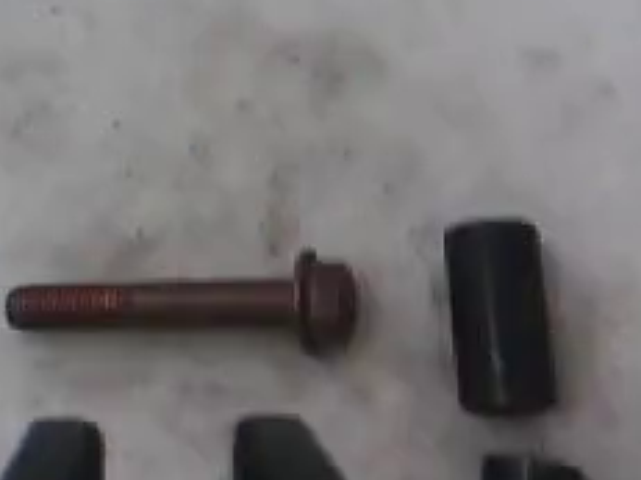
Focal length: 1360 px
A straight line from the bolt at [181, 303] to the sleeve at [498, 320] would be 6.8 centimeters long.
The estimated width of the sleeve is 1.8 centimeters.
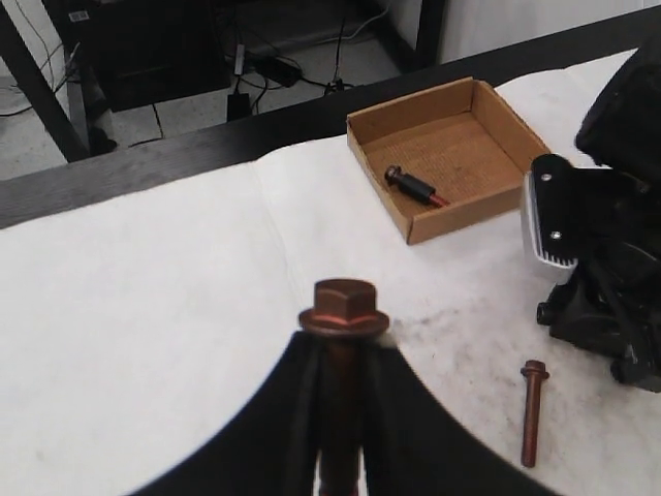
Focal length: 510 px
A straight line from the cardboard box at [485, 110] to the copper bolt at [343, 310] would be 50.5 centimeters long.
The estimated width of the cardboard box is 17.1 centimeters.
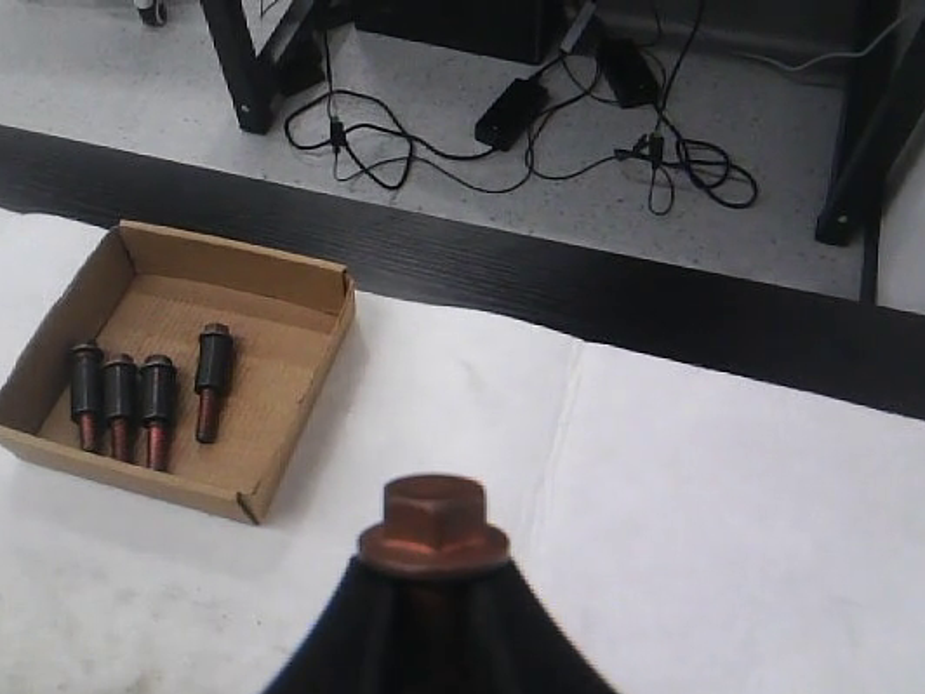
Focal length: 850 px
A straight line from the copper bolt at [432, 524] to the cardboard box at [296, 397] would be 40.1 centimeters long.
